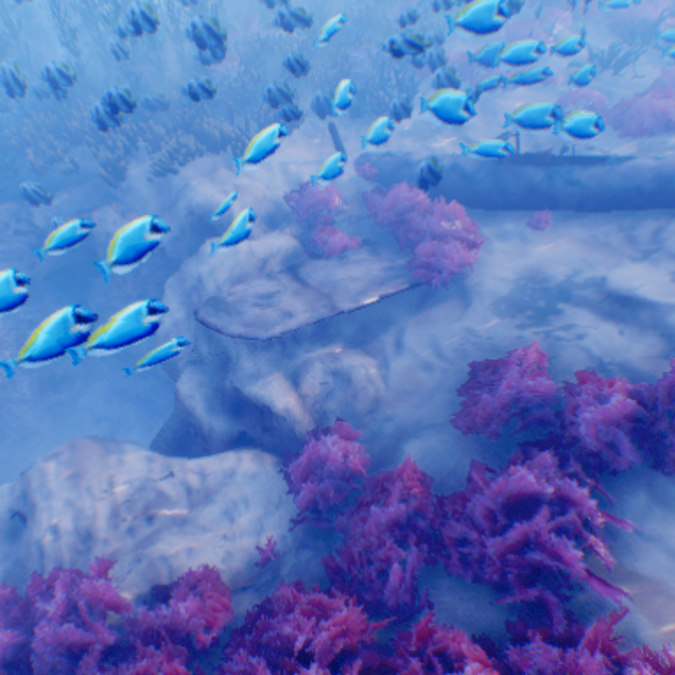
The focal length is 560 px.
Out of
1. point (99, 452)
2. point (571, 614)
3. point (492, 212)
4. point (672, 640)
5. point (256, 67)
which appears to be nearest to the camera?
point (672, 640)

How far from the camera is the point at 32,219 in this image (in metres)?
13.2

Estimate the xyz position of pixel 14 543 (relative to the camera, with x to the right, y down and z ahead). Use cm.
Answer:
(-491, 313, 805)

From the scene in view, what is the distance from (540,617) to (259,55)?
53.3 ft

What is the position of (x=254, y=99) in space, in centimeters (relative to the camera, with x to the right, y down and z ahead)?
(-234, -650, 1543)

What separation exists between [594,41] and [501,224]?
391 inches

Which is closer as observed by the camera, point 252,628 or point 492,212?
point 252,628

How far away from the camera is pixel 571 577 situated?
5430 mm

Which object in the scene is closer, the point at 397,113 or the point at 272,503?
the point at 272,503

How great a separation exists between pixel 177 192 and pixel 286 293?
222 inches

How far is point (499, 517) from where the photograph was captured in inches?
228

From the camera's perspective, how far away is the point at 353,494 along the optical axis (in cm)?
714

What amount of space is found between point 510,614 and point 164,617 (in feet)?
11.3

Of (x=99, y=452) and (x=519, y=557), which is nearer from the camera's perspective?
(x=519, y=557)

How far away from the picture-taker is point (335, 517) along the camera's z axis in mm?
6923

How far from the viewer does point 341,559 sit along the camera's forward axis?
20.5 feet

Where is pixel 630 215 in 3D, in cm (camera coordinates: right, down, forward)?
(475, -199, 987)

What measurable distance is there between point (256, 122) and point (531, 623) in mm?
13462

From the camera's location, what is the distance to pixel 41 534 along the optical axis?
780 centimetres

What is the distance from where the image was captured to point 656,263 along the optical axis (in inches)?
331

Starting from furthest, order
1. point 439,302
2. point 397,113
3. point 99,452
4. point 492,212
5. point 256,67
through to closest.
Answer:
point 256,67, point 492,212, point 397,113, point 439,302, point 99,452

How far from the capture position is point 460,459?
7.16m

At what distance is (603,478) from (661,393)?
3.46 ft
